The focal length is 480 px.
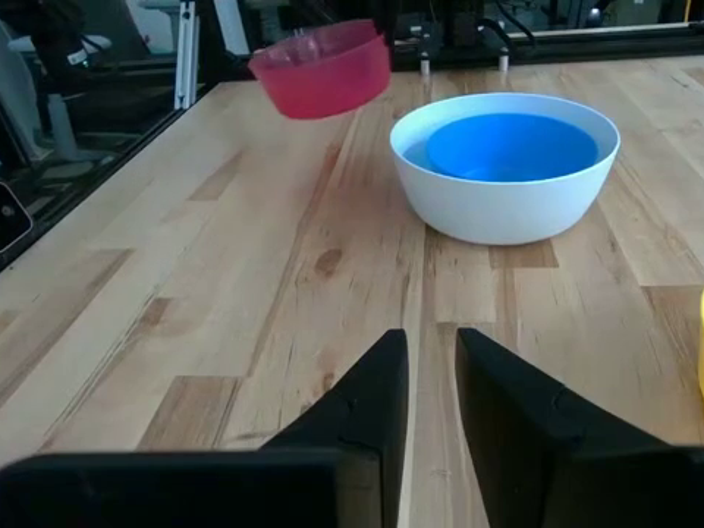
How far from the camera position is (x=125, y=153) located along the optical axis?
547 millimetres

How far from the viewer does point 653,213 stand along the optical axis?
13.34 inches

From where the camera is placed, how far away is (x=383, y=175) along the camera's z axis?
1.437 feet

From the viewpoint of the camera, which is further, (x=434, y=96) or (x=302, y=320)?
(x=434, y=96)

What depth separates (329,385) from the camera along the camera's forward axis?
25.4cm

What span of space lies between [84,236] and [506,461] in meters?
0.424

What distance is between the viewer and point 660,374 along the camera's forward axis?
0.749 feet

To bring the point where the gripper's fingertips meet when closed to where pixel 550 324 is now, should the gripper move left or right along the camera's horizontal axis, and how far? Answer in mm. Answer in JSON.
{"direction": "right", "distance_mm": 96}

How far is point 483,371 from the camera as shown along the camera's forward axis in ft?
0.267

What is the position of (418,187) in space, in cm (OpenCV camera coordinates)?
(4.5, -5.1, 31.3)

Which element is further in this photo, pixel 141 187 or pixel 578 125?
pixel 141 187

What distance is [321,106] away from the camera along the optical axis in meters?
0.371

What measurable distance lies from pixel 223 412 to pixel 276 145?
34.1 cm

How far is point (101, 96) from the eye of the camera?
0.763 meters

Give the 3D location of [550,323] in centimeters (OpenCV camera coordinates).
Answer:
(11.5, 3.4, 26.6)

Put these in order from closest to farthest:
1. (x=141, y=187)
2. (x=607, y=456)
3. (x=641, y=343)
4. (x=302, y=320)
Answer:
1. (x=607, y=456)
2. (x=641, y=343)
3. (x=302, y=320)
4. (x=141, y=187)

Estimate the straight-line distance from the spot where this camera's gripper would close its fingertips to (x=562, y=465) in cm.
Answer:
5.5

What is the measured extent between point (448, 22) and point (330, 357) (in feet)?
1.883

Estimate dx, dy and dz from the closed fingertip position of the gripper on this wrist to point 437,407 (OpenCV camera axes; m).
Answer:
(0.025, 0.052, 0.125)

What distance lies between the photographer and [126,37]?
0.841m

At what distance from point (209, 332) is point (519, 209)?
20.8 cm

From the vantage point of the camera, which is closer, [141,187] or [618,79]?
[141,187]

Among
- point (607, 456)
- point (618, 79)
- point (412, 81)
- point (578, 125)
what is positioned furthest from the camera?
point (412, 81)

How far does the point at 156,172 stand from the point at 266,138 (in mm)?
122

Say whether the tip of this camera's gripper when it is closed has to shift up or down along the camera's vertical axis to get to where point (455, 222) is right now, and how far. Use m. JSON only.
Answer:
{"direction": "up", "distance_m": 0.047}

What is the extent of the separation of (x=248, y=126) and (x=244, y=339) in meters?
0.364

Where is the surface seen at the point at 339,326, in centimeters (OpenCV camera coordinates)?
(-0.7, 3.8, 28.8)
